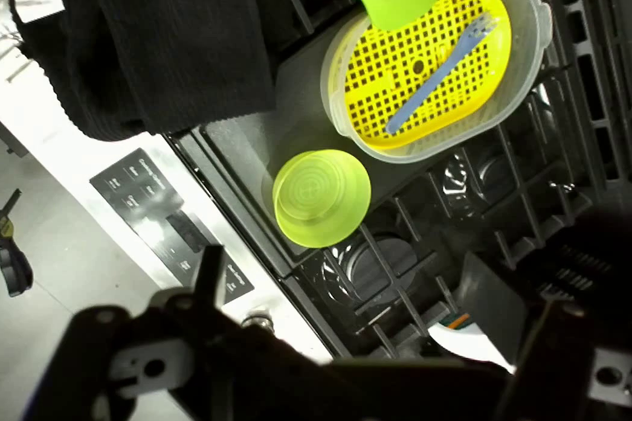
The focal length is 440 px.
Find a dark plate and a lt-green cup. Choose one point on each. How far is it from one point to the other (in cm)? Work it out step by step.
Dark plate: at (296, 120), depth: about 51.3 cm
Lt-green cup: at (322, 199), depth: about 55.6 cm
Difference across the image: about 9.7 cm
Depth difference = 55.6 - 51.3 = 4.3 cm
Distance = sqrt(difference across the image^2 + depth difference^2) = sqrt(9.7^2 + 4.3^2) = 10.6 cm
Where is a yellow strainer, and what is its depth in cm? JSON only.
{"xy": [393, 78], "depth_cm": 50.4}
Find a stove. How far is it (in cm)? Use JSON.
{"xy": [66, 145], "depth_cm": 48.4}
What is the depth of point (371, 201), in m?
0.586
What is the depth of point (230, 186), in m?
0.526
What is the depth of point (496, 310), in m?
0.139
